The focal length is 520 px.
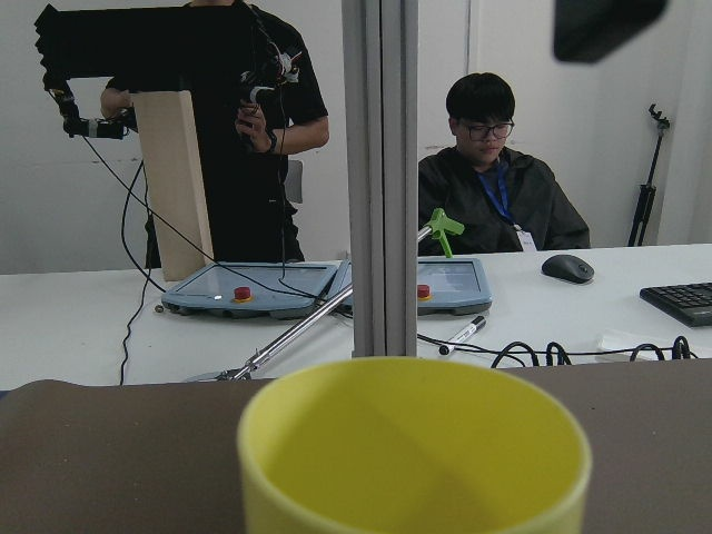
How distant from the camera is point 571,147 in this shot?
2476 mm

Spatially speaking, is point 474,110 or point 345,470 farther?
point 474,110

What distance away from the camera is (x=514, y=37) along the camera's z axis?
2288 millimetres

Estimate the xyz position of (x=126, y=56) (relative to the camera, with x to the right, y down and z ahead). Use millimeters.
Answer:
(-443, -412, 994)

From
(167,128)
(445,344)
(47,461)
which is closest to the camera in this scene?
(47,461)

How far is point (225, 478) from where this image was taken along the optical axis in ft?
1.342

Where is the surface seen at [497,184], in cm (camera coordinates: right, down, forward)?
(44.5, -27.1, 163.1)

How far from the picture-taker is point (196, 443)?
17.79 inches

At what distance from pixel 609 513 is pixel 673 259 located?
39.13 inches

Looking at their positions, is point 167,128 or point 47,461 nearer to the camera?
point 47,461

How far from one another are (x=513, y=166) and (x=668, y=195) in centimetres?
100.6

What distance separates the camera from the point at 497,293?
1.016m

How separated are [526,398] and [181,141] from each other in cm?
106.8

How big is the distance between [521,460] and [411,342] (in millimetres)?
393

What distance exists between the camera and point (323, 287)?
0.994 meters

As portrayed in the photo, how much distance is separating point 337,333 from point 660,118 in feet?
7.460

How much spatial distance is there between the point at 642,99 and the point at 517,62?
634 mm

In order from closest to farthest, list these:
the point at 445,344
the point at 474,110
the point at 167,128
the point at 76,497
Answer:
1. the point at 76,497
2. the point at 445,344
3. the point at 167,128
4. the point at 474,110

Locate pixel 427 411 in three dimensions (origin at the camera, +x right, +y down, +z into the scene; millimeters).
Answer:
(19, 37, 135)

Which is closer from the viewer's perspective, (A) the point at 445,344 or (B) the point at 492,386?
(B) the point at 492,386

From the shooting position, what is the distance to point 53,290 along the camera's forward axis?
112.4 cm

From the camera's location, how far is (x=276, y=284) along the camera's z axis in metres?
1.022

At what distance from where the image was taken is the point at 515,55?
231.5cm
